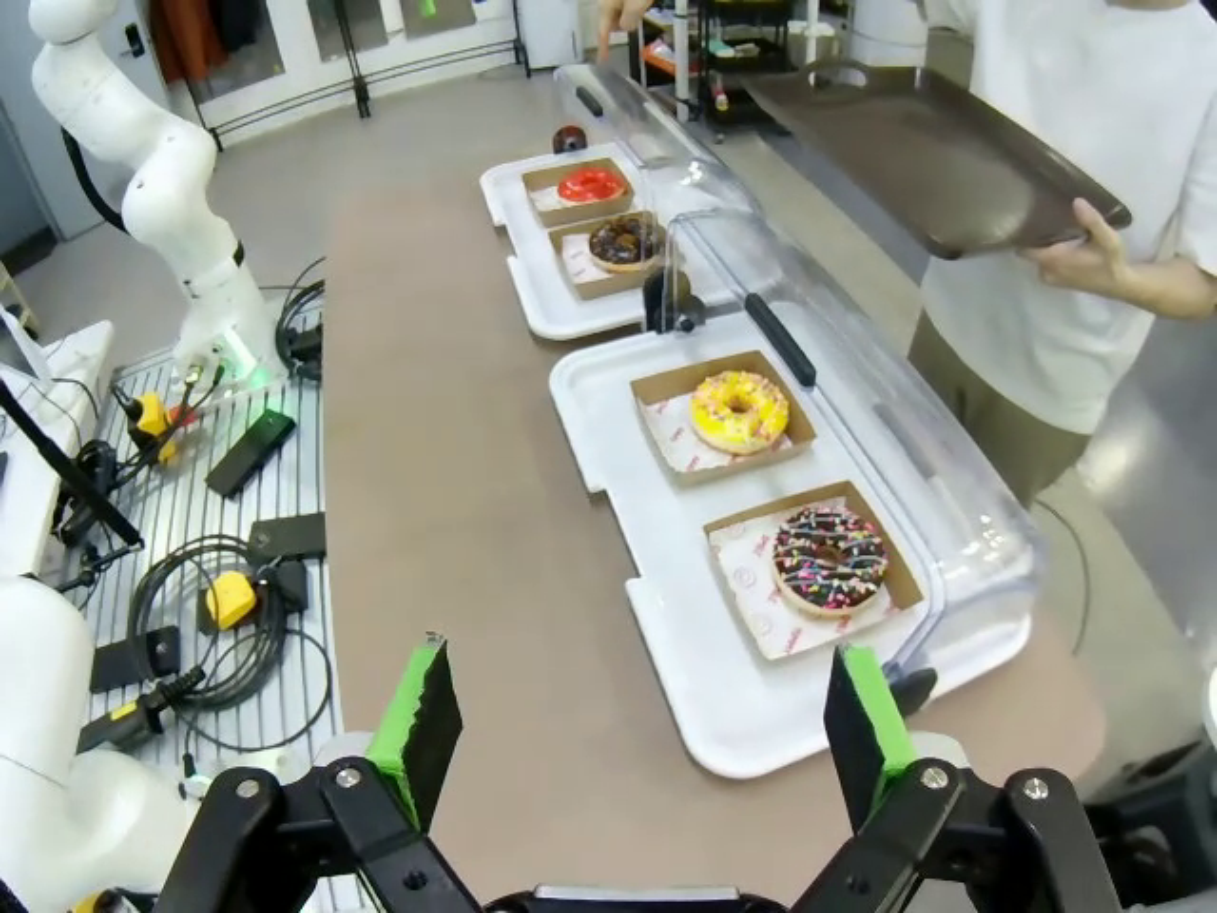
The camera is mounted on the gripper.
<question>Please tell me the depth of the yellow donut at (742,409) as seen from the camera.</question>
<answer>65.3 cm</answer>
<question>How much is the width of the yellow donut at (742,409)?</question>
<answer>9.0 cm</answer>
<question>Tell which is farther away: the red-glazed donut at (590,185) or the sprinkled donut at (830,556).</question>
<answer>The red-glazed donut</answer>
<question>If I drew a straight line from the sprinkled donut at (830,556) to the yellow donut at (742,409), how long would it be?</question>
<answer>18.5 cm</answer>
